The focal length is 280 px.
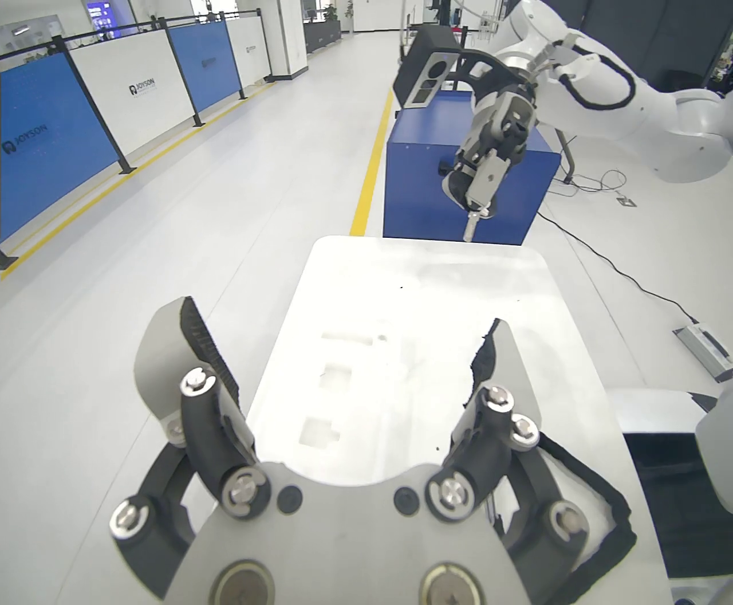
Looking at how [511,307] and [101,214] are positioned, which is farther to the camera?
[101,214]

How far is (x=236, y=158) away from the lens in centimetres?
272.9

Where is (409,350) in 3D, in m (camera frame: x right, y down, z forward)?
(0.112, 0.082, 0.524)

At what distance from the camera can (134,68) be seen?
256.2 cm

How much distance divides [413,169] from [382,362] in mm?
511

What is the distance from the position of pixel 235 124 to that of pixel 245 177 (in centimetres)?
174.3

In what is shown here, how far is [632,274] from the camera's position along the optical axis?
1477mm

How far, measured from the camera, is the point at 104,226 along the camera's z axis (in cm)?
204.0

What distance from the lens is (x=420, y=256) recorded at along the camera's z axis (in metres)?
0.708

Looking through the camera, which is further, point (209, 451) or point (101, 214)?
point (101, 214)

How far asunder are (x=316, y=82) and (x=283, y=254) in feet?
16.442

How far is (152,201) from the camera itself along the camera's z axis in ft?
7.363

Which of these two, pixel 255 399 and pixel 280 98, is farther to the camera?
pixel 280 98

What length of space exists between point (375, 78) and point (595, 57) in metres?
6.029

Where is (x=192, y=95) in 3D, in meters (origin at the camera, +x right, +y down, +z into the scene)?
(-2.081, -2.775, 3.412)

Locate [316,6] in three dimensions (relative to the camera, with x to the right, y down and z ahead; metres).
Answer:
(-0.752, -6.733, 5.653)

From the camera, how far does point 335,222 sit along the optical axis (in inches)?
75.22

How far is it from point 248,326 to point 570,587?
1.318 m

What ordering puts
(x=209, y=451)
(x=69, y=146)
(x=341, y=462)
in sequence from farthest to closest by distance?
(x=69, y=146) → (x=341, y=462) → (x=209, y=451)

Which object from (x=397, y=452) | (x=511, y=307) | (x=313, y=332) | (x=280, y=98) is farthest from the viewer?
(x=280, y=98)

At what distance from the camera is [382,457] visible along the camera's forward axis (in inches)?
14.35

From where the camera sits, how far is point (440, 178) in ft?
2.285

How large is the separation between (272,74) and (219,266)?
5616 millimetres
